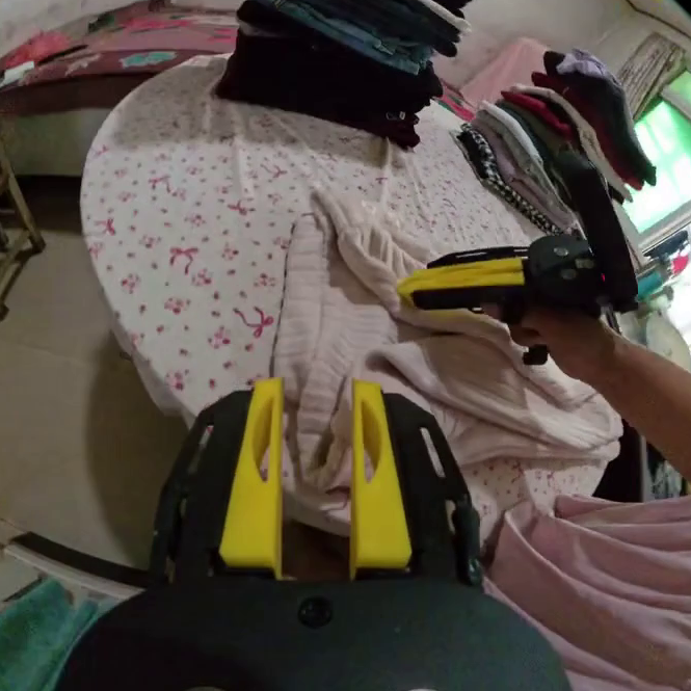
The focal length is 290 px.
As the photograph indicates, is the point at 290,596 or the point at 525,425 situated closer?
the point at 290,596

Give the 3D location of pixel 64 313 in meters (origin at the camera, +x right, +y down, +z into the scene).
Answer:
(-1.035, -0.161, 0.775)

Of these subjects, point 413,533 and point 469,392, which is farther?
point 469,392

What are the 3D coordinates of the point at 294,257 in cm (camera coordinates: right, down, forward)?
(-4.7, -8.4, 26.8)

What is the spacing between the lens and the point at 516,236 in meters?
0.576

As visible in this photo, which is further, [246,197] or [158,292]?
[246,197]

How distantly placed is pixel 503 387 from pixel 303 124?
1.588 feet

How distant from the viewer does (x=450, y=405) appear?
10.22 inches

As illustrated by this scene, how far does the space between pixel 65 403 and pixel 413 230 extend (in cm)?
112.0

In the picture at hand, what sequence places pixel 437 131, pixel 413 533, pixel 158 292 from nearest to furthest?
1. pixel 413 533
2. pixel 158 292
3. pixel 437 131

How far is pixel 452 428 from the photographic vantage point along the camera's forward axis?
0.253 metres

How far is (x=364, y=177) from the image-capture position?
399 millimetres

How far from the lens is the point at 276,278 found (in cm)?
26.3

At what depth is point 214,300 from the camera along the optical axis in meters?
0.229

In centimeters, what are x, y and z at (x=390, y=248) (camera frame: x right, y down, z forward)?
(4.4, -9.4, 27.8)

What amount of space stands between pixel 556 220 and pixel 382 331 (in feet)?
2.563

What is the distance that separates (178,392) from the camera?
188mm

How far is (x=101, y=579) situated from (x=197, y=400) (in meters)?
0.812

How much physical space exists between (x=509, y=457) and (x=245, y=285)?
1.136 ft

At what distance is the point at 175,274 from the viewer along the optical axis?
22.3cm

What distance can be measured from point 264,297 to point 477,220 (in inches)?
17.88

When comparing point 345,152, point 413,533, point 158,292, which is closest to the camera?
point 413,533

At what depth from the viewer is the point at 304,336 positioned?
234 millimetres
